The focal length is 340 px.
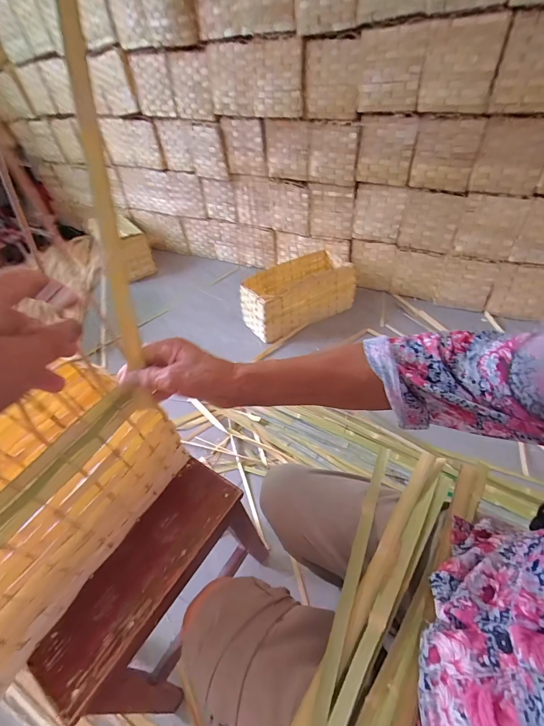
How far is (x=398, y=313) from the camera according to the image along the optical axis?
136.2 cm

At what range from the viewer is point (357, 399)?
14.15 inches

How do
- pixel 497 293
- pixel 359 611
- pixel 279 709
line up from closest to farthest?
pixel 279 709, pixel 359 611, pixel 497 293

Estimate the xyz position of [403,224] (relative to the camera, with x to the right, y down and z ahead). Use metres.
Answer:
(0.485, -0.511, 1.253)

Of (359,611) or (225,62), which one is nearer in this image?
(359,611)

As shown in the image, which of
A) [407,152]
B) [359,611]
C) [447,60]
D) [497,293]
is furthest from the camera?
[497,293]

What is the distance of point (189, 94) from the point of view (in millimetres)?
1431

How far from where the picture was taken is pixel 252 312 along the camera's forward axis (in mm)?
1305

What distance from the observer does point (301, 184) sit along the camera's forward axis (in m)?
1.353

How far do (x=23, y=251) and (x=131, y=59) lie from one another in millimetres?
1384

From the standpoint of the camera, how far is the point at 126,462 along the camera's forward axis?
0.439 metres

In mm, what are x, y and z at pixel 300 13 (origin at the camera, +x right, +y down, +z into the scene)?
(84, -1015, 983)

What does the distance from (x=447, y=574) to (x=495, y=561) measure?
0.168 feet

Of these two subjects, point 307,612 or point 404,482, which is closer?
point 307,612

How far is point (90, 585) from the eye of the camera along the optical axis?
46.7cm

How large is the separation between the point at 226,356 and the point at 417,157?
0.947 m

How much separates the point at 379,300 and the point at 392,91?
711mm

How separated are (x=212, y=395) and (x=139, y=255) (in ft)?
5.448

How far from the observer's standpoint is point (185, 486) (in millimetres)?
545

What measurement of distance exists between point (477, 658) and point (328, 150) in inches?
54.20

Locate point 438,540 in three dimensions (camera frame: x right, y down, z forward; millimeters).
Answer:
(200, 213, 406)

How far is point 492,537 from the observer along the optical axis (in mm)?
386

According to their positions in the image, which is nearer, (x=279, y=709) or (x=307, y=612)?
(x=279, y=709)
